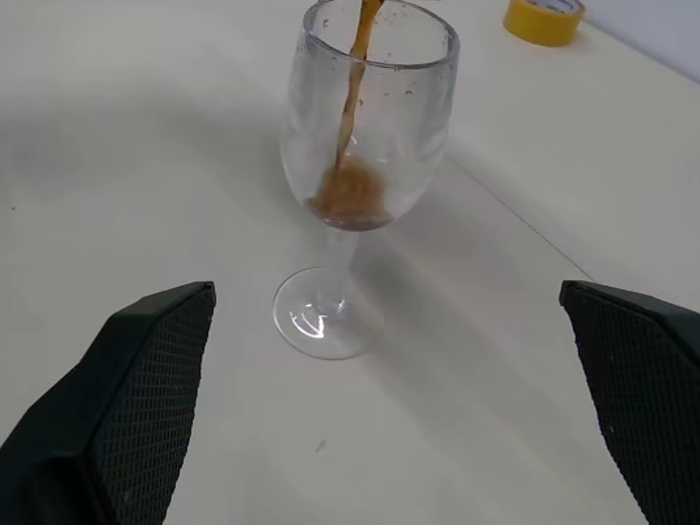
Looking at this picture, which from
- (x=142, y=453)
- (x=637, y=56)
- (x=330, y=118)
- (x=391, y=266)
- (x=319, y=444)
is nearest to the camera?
(x=142, y=453)

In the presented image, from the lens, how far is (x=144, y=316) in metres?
0.077

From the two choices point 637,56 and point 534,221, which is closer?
point 534,221

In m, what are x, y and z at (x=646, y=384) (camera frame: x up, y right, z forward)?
(-0.018, 0.044, 0.078)

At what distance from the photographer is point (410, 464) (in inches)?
10.51

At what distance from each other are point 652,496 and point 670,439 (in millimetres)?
11

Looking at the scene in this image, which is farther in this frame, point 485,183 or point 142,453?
point 485,183

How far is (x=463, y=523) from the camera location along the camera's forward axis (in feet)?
0.823

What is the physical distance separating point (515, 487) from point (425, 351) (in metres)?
0.087

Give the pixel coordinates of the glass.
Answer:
(366, 119)

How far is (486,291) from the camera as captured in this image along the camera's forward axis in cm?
35.5

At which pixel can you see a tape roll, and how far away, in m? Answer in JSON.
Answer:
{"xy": [544, 13], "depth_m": 0.622}

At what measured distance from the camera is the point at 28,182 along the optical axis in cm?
35.2

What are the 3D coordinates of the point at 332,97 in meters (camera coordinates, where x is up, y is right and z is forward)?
(0.060, -0.007, 0.185)

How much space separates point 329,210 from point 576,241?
0.866 feet

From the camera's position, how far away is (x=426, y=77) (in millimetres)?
180

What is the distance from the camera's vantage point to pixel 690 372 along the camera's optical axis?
0.069 meters

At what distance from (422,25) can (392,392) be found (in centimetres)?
19.0

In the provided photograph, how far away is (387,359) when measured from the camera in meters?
0.307
